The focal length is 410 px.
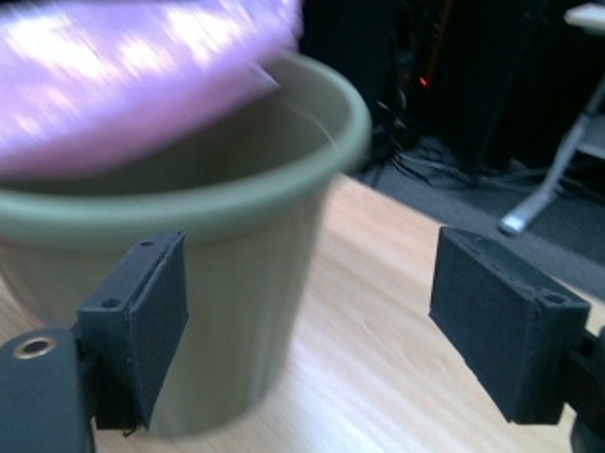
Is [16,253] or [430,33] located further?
[430,33]

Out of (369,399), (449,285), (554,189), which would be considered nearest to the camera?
(449,285)

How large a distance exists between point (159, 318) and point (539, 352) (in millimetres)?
68

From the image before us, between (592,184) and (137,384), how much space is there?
2168 millimetres

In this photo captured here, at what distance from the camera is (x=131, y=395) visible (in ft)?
0.227

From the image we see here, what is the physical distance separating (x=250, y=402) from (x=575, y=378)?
0.770 ft

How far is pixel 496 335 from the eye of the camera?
8.1 centimetres

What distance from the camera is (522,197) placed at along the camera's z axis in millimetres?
1819

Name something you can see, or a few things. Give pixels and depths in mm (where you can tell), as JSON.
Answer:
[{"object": "blurred pink bag", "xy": [65, 76]}, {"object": "green pot", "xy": [254, 255], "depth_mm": 169}]

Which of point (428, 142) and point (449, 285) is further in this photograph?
point (428, 142)

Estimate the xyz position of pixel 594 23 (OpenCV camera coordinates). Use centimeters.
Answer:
(79.8, -55.8, 117.5)

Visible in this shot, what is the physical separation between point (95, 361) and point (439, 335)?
32.8 cm

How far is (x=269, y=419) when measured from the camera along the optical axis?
0.275 metres

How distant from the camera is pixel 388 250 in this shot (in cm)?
43.4

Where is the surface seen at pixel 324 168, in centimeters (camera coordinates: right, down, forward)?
(0.8, -2.2, 15.6)

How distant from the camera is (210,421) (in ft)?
0.835

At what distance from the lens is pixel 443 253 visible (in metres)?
0.100

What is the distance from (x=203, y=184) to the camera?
339 mm
